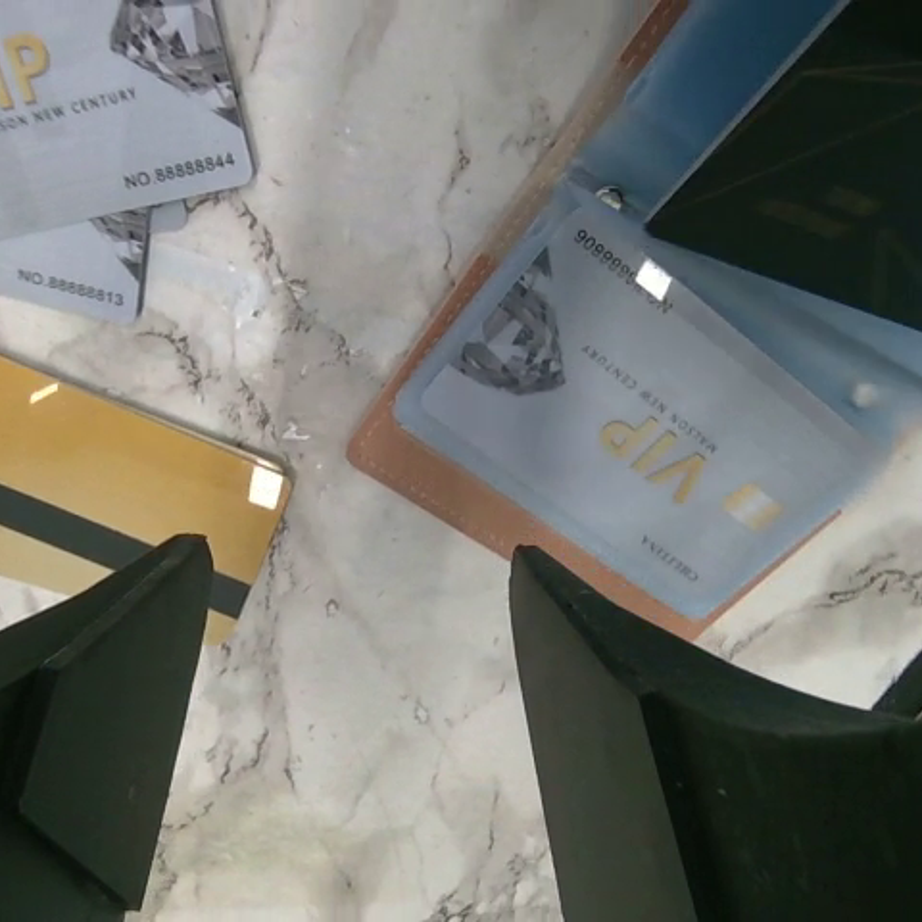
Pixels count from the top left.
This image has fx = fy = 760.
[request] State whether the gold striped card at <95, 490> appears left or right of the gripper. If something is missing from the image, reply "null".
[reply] Left.
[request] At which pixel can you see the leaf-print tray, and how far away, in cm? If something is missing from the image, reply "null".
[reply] null
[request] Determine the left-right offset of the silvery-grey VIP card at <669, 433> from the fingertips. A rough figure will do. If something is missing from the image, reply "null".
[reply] Best guess: 7 centimeters to the right.
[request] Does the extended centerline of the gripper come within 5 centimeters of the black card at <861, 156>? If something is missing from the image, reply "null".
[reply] Nope
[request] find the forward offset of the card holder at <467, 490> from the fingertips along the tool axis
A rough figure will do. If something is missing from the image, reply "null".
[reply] Still 4 centimeters.
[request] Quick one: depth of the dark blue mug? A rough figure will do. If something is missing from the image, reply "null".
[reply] null
